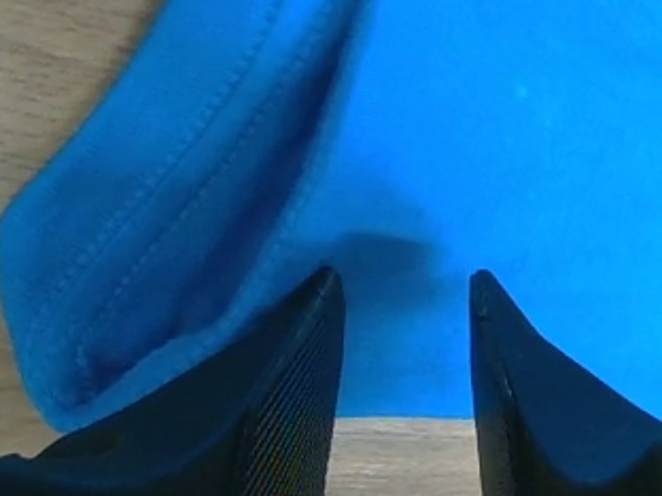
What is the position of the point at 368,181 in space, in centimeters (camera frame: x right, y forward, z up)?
(0.7, 15.8, 1.3)

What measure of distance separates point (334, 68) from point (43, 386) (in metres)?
0.070

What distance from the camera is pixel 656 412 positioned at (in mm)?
198

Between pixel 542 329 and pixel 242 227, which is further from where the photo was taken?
pixel 542 329

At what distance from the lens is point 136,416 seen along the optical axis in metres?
0.087

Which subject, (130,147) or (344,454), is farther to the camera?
(344,454)

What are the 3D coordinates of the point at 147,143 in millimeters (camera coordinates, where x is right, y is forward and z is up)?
(-28, 133, 17)

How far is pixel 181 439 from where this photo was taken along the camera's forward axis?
79mm

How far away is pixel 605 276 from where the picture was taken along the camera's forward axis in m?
0.182

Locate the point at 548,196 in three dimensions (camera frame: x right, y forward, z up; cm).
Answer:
(4.6, 17.1, 1.1)

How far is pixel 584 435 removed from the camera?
7.5 cm

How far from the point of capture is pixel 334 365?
0.444ft

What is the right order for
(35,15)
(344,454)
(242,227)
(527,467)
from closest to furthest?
(527,467) → (35,15) → (242,227) → (344,454)

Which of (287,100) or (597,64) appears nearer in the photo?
(287,100)

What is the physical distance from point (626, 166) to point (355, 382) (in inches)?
2.92

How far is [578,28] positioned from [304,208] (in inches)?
2.56

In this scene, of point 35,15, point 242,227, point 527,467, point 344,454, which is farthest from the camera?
point 344,454

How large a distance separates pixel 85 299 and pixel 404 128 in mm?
64

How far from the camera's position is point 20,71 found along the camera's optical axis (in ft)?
0.415

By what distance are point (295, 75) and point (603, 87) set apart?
0.221ft

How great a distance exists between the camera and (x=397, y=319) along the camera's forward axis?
0.171 meters

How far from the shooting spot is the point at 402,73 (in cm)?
15.3
